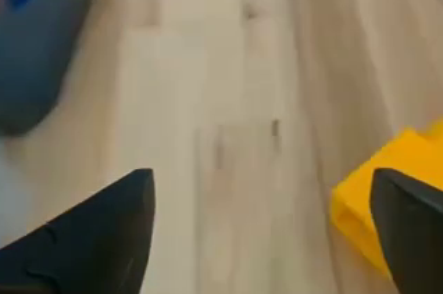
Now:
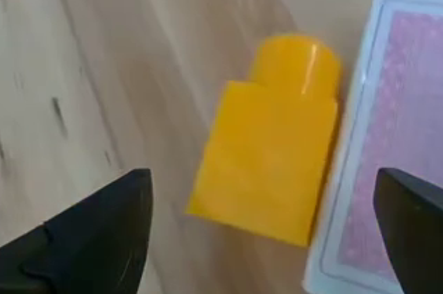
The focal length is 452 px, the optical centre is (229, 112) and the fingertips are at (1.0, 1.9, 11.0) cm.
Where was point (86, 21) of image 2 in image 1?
[315, 70]
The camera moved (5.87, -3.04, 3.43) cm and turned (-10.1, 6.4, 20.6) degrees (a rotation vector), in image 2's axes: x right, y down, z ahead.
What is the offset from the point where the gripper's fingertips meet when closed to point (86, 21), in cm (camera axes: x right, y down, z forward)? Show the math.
Match in image 1: (315, 70)
Lens distortion: small
Without the rotation = (315, 70) rotated by (10.1, -6.4, -20.6) degrees = (232, -29)
Disparity in x = 232 - 86 = 146 px
Pixels from centre = 232 - 229 = 3 px
Depth = (focal length * move right - pixels from centre * move ahead) / disparity = (452 * 5.87 - 3 * 3.43) / 146 = (2653.24 - 10.29) / 146 = 2642.95 / 146 = 18.1 cm
Right of the camera = (x - centre x) * depth / focal length = (86 - 229) * 18.1 / 452 = -5.7 cm
Down from the camera = (y - centre y) * depth / focal length = (21 - 112) * 18.1 / 452 = -3.6 cm
Offset = (right, down, depth) - fingertips = (-5.7, -3.6, 18.1) - (1.0, 1.9, 11.0) = (-6.7, -5.5, 7.1) cm
Between the fingers? no
